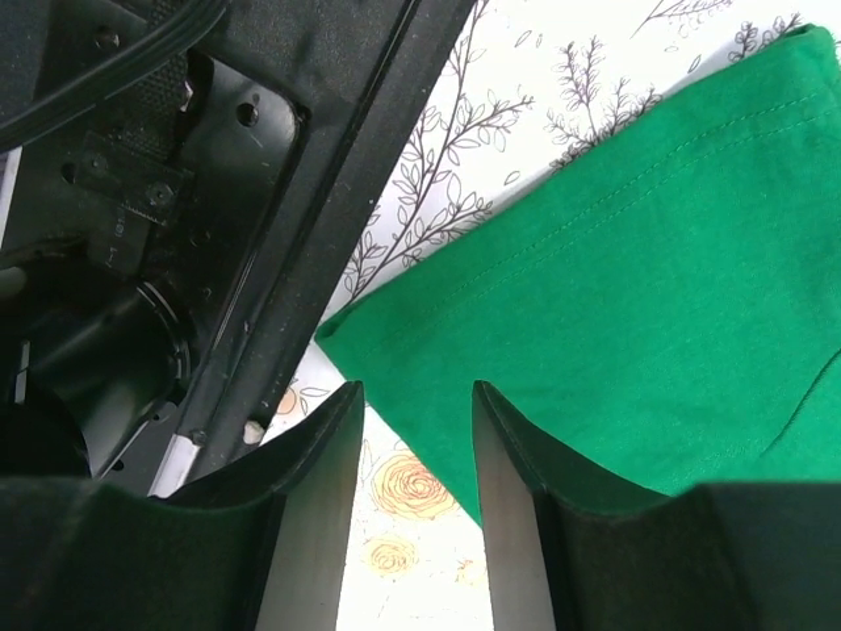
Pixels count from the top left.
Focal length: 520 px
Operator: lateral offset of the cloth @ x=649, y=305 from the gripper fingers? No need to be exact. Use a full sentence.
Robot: The left-right offset of the cloth with respect to the end effector is 77 mm to the right.
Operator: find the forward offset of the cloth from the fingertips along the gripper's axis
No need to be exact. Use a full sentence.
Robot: The axial distance from the jaws to the cloth is 33 mm.
